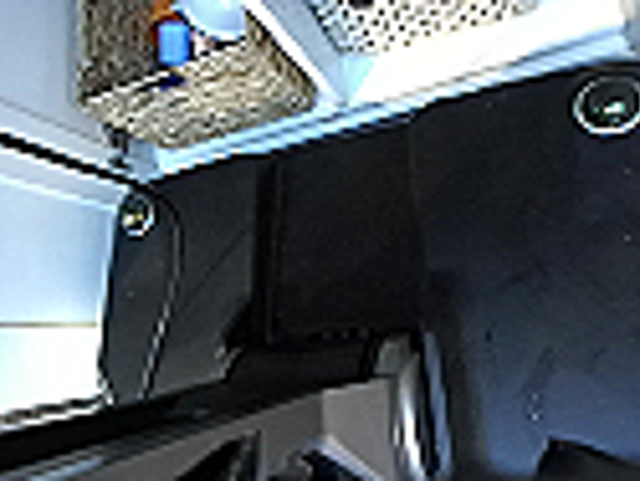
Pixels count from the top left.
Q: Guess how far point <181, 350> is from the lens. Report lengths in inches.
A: about 20.5 inches
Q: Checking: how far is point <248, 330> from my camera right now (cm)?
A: about 48.7 centimeters
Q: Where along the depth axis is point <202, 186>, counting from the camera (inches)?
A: about 22.8 inches
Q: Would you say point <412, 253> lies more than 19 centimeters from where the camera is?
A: yes
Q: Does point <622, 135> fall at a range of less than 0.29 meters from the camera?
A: no
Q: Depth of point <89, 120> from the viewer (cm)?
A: about 73.9 centimeters
